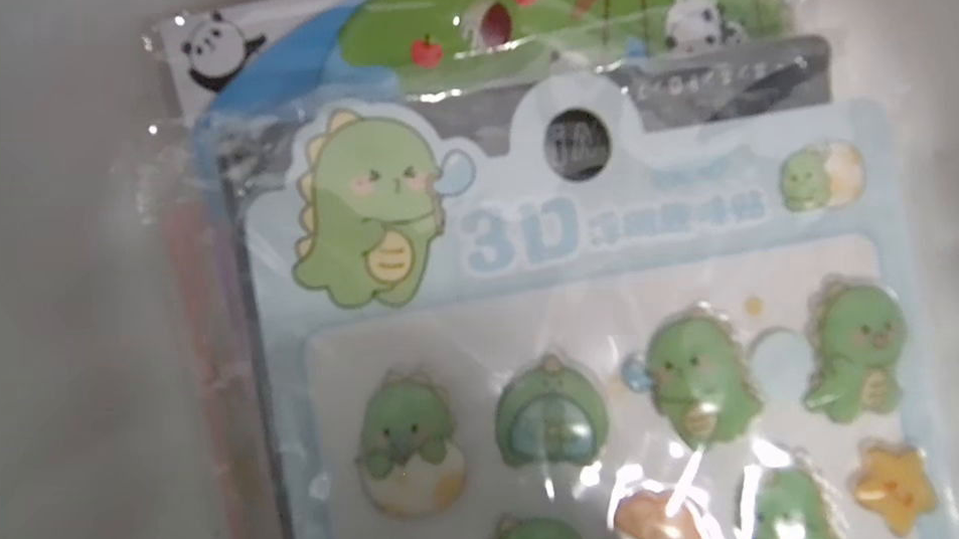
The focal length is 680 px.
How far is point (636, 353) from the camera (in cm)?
8.4
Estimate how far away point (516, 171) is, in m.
0.082
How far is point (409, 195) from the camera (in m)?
0.080
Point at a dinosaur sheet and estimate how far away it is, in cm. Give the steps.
Position in the image: (595, 423)
Edges: (286, 521), (936, 424)
Size in pixels = √((936 − 286)² + (521 − 424)²) = 657 px
Physical size ≈ 8.3 cm
Distance = focal length × physical size / size in pixels = 680 × 8.3 / 657 = 8.6 cm
